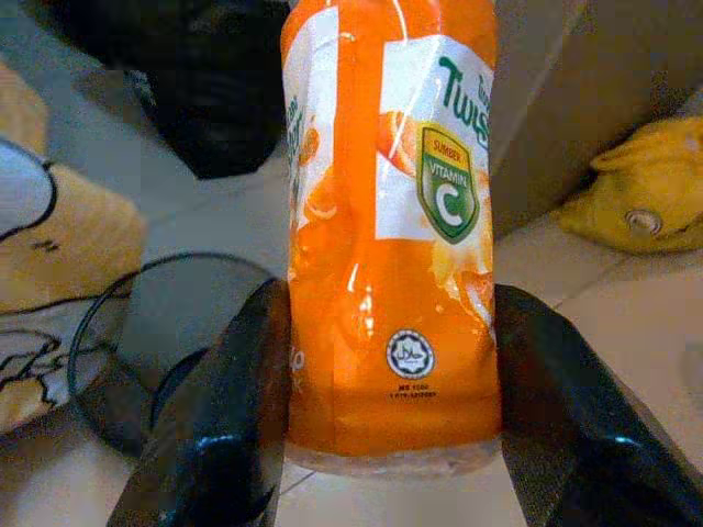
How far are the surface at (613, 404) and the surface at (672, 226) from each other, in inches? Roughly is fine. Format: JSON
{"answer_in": 37}

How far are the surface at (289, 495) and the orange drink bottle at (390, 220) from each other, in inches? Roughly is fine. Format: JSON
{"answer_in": 25}

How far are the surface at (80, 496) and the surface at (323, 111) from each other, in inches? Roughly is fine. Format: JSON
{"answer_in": 27}

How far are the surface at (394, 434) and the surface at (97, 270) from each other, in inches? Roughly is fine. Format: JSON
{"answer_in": 17}

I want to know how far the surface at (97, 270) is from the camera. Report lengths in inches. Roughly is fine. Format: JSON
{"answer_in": 17}

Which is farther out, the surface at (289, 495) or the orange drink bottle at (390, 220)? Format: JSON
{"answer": "surface at (289, 495)"}

